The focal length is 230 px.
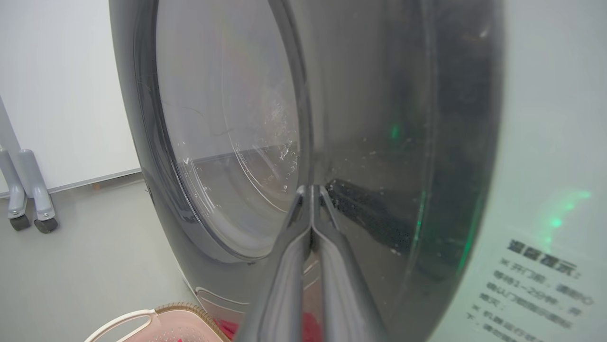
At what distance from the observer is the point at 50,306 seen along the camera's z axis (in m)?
0.485

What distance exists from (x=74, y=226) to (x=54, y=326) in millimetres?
368

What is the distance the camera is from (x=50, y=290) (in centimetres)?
51.9

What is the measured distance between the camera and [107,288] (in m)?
0.543

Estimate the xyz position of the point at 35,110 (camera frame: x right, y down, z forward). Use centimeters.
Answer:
(-91.1, -20.3, 76.5)

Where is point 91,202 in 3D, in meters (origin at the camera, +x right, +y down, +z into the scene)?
(-0.773, 0.121, 0.848)

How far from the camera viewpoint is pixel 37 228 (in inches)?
27.34

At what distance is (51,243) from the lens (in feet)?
2.113

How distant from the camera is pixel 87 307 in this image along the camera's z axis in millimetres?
495

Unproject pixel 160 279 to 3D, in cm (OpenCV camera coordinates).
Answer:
(-34.9, 27.5, 57.8)

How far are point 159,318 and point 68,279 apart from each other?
1.234 ft

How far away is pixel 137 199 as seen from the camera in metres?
0.879

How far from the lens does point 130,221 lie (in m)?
0.764

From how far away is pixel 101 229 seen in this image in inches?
28.27
